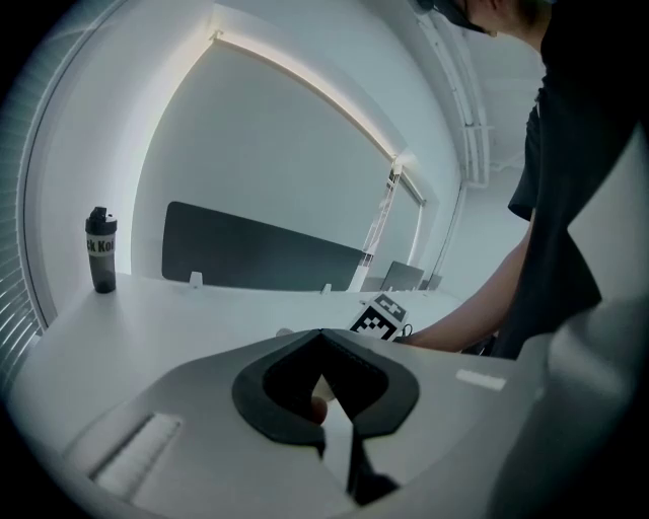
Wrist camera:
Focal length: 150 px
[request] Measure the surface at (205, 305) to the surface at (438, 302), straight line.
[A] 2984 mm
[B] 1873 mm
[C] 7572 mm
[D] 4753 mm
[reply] [B] 1873 mm
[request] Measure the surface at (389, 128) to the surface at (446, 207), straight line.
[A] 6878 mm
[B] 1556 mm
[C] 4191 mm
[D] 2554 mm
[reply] [B] 1556 mm
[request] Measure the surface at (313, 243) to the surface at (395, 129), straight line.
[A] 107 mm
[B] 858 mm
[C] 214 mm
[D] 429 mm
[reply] [B] 858 mm
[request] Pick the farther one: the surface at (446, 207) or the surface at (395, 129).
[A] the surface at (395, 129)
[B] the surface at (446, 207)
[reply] [B] the surface at (446, 207)
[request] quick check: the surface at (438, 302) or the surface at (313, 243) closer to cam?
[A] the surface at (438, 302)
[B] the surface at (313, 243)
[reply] [B] the surface at (313, 243)
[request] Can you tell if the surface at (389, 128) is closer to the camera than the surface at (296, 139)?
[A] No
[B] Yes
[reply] [A] No
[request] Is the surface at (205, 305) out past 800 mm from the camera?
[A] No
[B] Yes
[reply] [A] No
